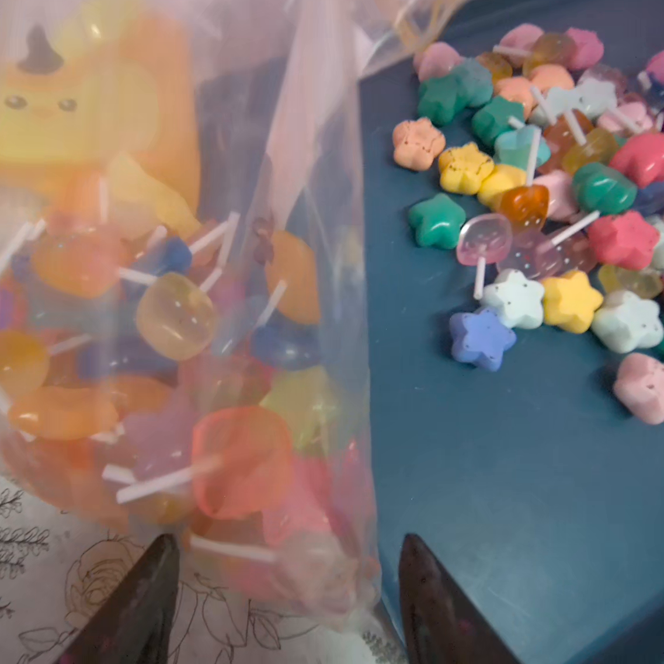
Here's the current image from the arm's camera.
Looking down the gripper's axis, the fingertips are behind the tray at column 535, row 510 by 32 mm.
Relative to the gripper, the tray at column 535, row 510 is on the right.
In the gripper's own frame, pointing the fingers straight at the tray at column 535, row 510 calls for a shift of 84 mm right and 27 mm down.
